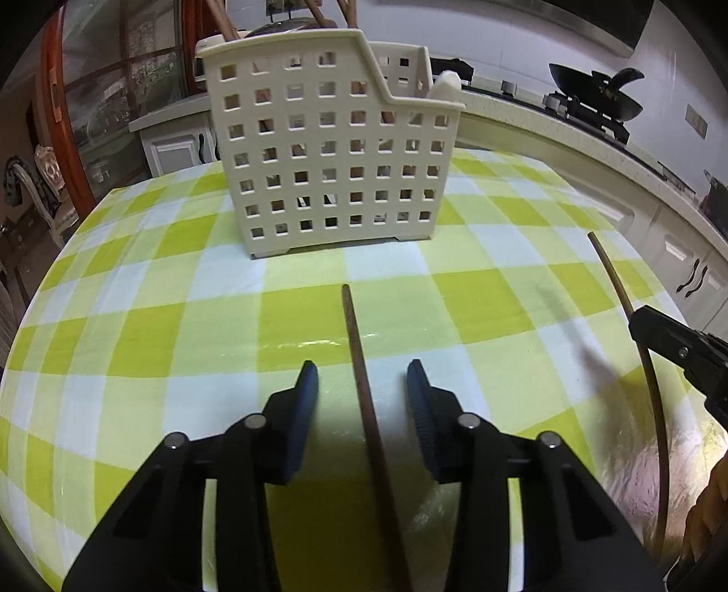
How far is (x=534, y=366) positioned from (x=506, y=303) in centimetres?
5.0

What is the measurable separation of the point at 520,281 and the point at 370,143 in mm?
145

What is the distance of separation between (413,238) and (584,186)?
1.597 feet

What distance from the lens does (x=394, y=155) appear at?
0.154m

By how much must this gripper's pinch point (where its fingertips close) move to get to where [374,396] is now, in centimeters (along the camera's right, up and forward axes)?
(0.6, -1.2, 0.0)

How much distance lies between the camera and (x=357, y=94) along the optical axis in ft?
0.398

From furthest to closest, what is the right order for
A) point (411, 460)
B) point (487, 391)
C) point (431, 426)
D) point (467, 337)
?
point (467, 337), point (487, 391), point (411, 460), point (431, 426)

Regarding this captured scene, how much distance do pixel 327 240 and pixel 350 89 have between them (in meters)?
0.106

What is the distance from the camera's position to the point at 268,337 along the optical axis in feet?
0.498

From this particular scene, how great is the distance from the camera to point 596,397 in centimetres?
12.4

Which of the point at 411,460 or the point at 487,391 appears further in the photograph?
the point at 487,391

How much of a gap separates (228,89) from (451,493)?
0.222 metres

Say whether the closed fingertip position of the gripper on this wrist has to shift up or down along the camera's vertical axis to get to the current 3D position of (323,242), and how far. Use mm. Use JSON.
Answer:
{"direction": "up", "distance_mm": 76}

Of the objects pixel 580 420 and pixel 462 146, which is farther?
pixel 462 146

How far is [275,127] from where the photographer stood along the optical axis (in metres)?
0.127

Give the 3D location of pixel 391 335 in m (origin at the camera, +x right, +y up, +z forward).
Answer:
(0.016, -0.020, 0.156)

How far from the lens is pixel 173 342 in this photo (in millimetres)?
145

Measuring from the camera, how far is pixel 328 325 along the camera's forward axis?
0.159m

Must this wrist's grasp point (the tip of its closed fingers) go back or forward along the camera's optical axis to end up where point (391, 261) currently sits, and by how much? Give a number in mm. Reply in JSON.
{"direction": "forward", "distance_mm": 66}

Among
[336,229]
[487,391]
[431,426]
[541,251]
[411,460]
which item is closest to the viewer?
[431,426]

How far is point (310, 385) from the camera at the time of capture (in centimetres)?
11.0

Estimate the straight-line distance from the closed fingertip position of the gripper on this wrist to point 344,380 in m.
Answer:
0.012

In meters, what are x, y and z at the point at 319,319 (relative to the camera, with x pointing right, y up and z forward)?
(-0.025, -0.011, 0.161)

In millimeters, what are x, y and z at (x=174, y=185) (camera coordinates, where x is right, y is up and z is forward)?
(-259, 158, 300)

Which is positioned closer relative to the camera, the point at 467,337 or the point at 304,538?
the point at 304,538

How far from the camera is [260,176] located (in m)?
0.147

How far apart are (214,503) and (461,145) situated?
0.591 m
